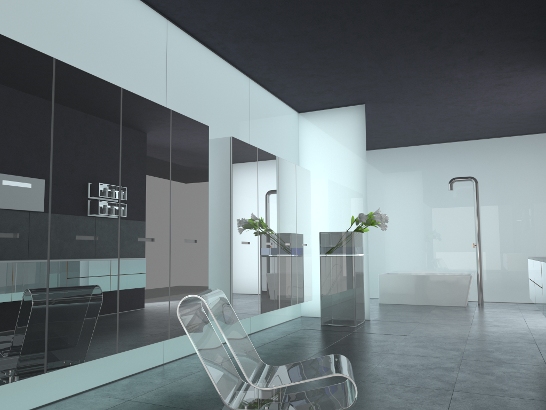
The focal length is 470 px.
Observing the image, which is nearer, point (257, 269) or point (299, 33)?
point (299, 33)

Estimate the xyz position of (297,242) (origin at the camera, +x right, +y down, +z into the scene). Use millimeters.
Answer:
(395, 434, 7524)

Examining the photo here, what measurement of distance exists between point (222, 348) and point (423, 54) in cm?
471

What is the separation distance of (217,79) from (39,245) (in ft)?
12.2

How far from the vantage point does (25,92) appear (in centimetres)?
317

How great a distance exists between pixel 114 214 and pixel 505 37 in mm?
5089

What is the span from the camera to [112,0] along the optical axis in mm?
4518

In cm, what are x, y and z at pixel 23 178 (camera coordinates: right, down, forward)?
(-165, -25, 312)

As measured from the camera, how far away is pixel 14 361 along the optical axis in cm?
302

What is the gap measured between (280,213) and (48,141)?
404 cm

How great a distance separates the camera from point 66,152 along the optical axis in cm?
346

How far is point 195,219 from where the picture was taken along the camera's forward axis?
4.94 meters

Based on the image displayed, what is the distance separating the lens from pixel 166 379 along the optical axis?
438cm

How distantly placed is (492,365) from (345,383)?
78.3 inches

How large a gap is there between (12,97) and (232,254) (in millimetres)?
3070

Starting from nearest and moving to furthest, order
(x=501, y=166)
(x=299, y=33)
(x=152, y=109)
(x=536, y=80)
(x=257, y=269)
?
1. (x=152, y=109)
2. (x=299, y=33)
3. (x=257, y=269)
4. (x=536, y=80)
5. (x=501, y=166)

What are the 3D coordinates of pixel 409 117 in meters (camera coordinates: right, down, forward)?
(2.69, -1.92, 9.30)

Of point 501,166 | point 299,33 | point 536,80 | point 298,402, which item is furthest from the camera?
point 501,166

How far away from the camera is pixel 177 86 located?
5415 mm

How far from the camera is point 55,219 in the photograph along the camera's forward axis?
3.35 metres

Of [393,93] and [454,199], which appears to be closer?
[393,93]

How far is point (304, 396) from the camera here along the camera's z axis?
12.1 ft
